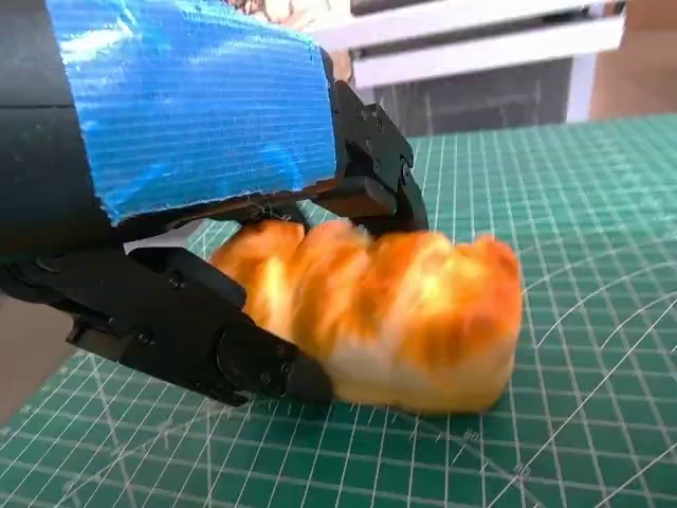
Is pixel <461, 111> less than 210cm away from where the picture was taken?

Yes.

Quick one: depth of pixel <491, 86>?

117cm.

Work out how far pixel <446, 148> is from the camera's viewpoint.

31cm.

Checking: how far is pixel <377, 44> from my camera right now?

87cm.

